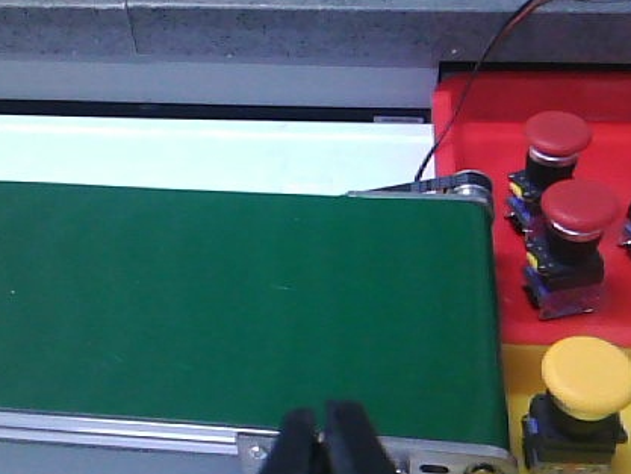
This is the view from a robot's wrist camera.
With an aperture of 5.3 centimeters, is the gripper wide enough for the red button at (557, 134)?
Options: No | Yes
Yes

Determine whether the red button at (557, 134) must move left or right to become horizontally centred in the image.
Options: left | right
left

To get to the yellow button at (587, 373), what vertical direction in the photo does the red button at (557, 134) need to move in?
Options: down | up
down

